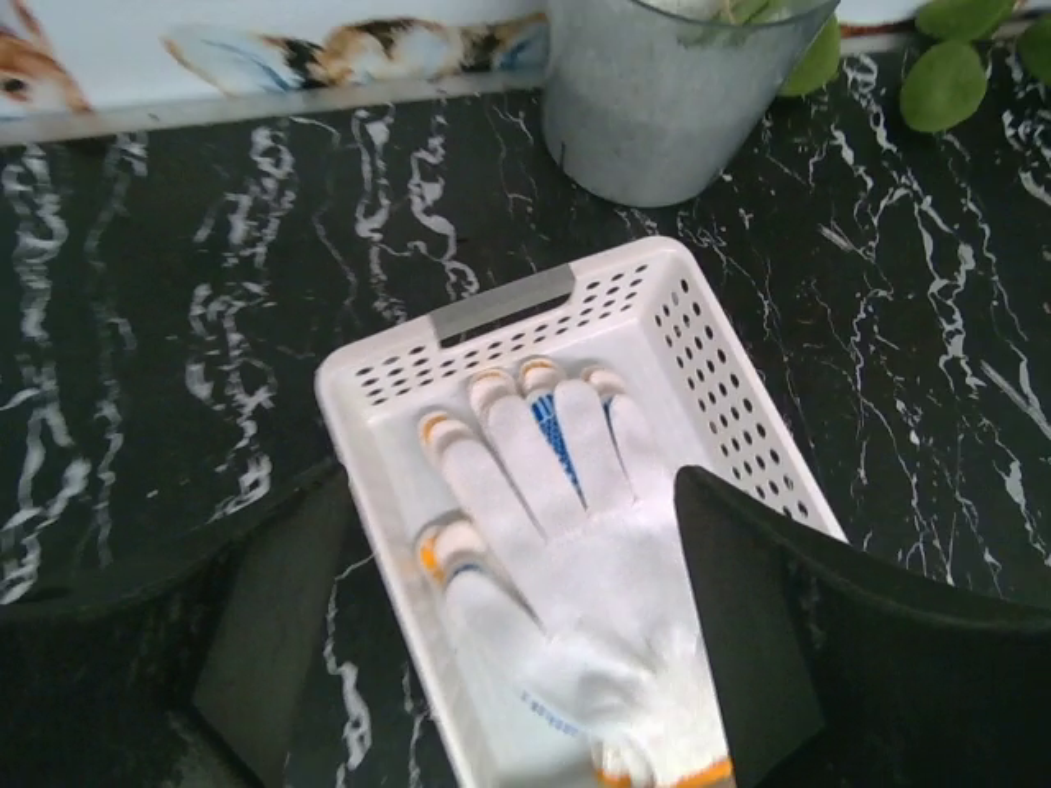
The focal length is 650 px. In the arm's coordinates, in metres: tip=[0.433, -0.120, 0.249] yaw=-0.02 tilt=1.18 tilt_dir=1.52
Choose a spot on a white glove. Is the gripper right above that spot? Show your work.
White glove: pixel (564, 578)
Where the gripper would land: (482, 554)
Gap right in the picture ~ 0.044 m
Gap up in the picture ~ -0.013 m
Picture right, in the arm's axes = (cos(yaw), sin(yaw)) = (cos(-0.02), sin(-0.02)) = (1.000, -0.020)
Picture up, in the arm's axes = (-sin(yaw), cos(yaw)) = (0.020, 1.000)
Move = gap right * picture right + gap up * picture up = 0.044 * (1.000, -0.020) + (-0.013) * (0.020, 1.000) = (0.044, -0.014) m
Target = tip + move = (0.433, -0.120) + (0.044, -0.014) = (0.477, -0.134) m
Length of the move = sqrt(0.044**2 + (-0.014)**2) = 0.046 m
Lined up (within 0.02 m)? 0.046 >= 0.02, so no
